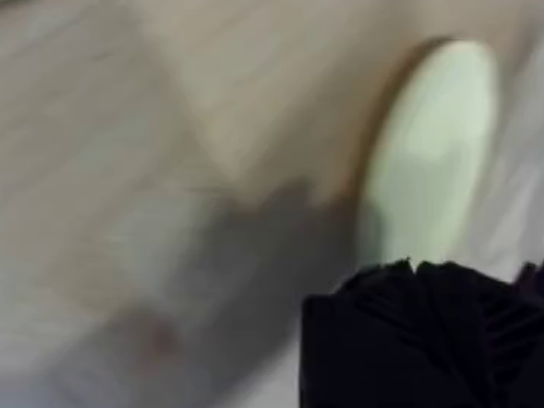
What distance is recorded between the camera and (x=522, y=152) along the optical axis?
36.2 centimetres

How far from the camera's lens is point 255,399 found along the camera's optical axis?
0.604 ft

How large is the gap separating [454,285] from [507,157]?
0.650 ft

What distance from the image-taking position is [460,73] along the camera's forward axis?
0.722 ft

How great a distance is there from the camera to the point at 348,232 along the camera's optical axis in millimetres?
201

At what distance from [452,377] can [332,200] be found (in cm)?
7.1

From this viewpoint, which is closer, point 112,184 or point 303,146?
point 112,184

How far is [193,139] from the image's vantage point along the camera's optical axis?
0.418ft

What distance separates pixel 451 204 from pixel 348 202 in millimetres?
90

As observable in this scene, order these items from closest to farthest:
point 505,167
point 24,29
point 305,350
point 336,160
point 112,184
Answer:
point 24,29 < point 112,184 < point 305,350 < point 336,160 < point 505,167

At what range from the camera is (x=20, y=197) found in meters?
0.098

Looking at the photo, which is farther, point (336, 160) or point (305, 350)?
point (336, 160)

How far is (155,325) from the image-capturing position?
0.134 meters

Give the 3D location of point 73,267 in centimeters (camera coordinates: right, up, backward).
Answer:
(-4.0, -1.3, -11.1)

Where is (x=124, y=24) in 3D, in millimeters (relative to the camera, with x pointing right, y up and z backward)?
(-28, 34, -106)

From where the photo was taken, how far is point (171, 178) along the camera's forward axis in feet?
0.410

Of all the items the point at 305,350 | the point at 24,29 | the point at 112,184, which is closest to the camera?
the point at 24,29

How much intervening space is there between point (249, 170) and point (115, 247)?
0.043 metres

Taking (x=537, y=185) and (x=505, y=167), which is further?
(x=537, y=185)

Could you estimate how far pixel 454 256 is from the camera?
1.034 feet

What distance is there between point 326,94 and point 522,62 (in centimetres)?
18.9

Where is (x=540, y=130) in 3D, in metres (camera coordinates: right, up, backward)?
(0.189, 0.052, -0.384)
